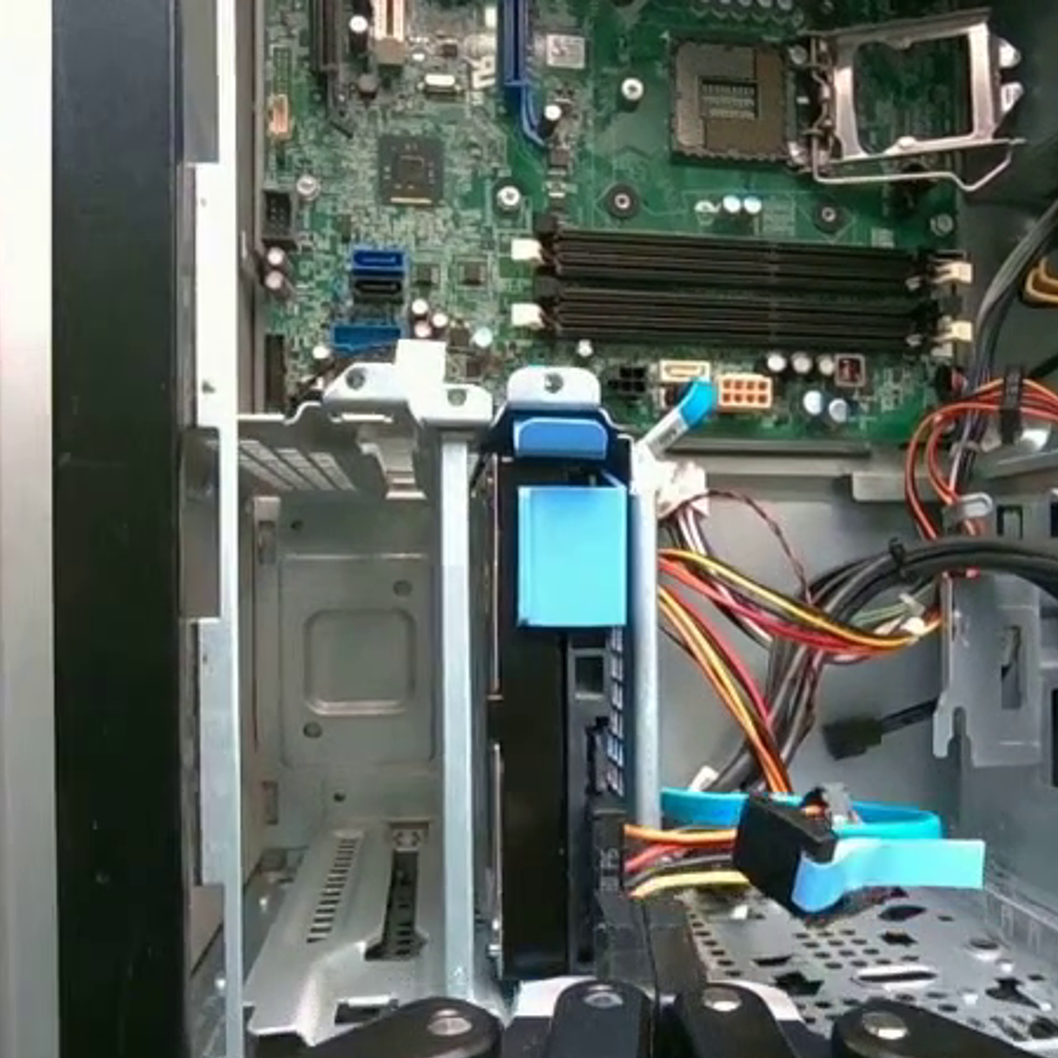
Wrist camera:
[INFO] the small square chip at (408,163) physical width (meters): 0.022
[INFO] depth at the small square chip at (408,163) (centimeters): 30.6
